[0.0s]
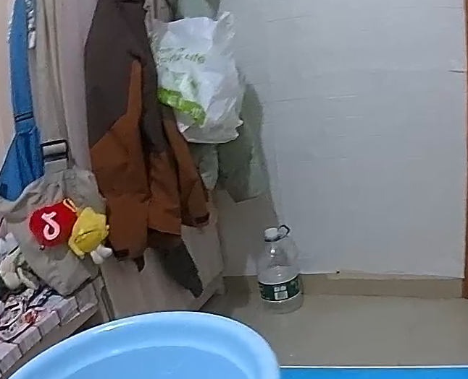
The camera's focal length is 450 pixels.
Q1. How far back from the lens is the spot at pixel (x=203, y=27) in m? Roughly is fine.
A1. 1.2 meters

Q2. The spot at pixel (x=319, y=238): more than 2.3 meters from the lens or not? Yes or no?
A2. No

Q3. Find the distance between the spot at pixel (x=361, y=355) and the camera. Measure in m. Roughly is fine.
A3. 1.3 meters

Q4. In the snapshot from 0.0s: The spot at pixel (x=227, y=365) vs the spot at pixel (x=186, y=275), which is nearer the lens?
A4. The spot at pixel (x=227, y=365)

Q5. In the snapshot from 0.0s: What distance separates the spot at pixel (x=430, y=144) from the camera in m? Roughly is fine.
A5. 1.4 meters

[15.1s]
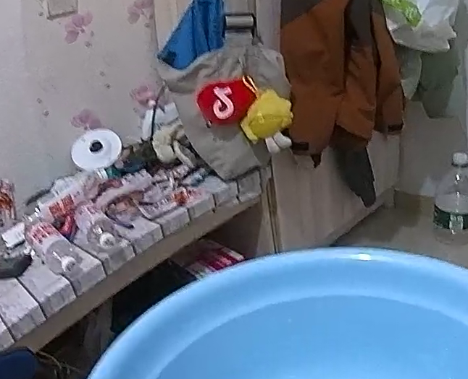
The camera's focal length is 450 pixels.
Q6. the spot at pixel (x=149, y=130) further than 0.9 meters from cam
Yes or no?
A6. Yes

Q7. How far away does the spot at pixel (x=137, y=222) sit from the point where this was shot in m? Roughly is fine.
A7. 1.0 meters

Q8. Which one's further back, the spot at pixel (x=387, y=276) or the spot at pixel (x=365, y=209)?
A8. The spot at pixel (x=365, y=209)

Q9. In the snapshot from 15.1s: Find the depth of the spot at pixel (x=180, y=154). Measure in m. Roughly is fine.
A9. 1.2 meters

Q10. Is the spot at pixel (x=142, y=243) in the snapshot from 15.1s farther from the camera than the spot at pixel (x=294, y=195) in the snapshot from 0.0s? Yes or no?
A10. No

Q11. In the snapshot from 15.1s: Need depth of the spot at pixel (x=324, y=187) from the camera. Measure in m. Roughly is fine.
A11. 1.3 meters

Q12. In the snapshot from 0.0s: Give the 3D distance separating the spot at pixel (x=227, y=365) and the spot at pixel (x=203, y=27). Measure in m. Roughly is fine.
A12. 1.1 meters

